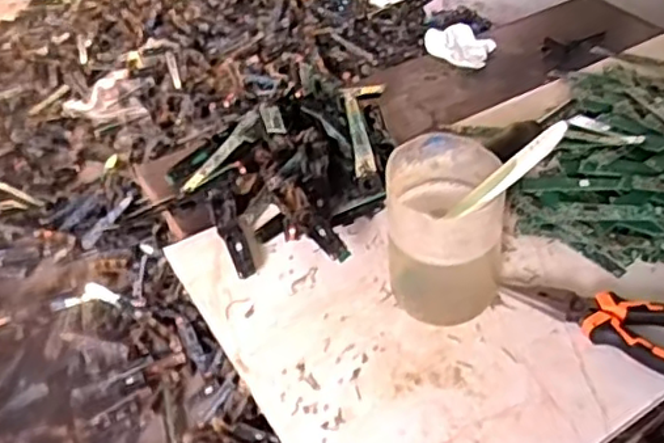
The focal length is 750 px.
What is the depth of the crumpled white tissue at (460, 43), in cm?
79.5
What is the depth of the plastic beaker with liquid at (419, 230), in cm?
50.3
